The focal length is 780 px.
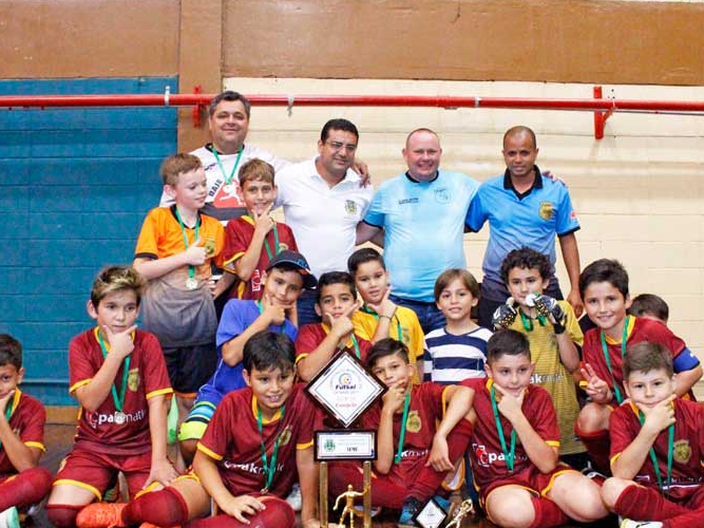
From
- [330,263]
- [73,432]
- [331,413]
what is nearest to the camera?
[331,413]

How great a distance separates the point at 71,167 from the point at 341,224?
3.01 metres

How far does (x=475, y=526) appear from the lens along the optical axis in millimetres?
3175

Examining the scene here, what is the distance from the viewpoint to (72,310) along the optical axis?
6161mm

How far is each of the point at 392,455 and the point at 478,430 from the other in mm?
386

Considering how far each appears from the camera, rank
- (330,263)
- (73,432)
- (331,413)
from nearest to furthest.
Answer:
1. (331,413)
2. (330,263)
3. (73,432)

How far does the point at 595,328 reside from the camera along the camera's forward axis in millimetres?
3526

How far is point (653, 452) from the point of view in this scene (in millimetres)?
2984

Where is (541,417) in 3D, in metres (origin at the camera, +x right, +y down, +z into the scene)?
(0.78, 0.63, 3.20)

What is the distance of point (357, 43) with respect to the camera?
20.8ft

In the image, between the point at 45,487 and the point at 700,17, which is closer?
the point at 45,487

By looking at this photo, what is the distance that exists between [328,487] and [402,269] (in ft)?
4.38

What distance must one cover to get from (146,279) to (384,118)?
3.13 m

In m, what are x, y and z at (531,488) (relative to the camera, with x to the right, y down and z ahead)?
(0.72, 0.91, 3.14)

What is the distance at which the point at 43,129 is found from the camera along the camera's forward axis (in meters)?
6.21

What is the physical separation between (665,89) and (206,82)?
372 cm

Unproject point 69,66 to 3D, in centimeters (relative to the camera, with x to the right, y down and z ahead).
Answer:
(-228, -159, 626)

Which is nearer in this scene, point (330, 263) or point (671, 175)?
point (330, 263)

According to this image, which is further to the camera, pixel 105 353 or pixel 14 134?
pixel 14 134

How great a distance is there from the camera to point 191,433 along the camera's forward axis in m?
3.40

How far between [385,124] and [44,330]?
10.5 feet

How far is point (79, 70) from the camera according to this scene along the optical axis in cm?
625

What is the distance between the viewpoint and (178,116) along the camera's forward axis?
20.3 ft
